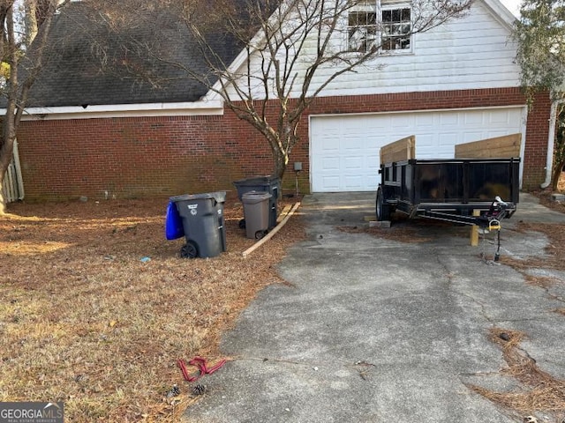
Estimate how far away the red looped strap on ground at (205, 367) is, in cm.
315.2
